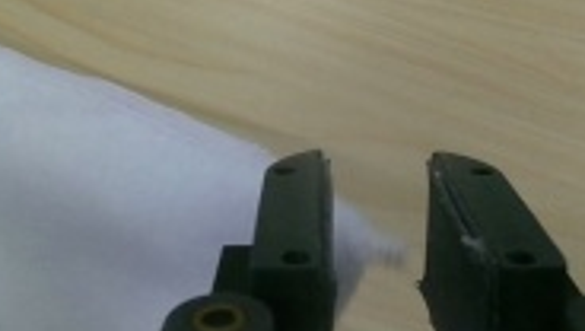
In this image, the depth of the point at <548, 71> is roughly 8.7 inches.
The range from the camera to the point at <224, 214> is 7.1 inches.
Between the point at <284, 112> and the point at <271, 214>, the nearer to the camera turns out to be the point at <271, 214>.
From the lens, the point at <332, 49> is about 9.4 inches away.
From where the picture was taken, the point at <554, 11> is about 9.3 inches away.
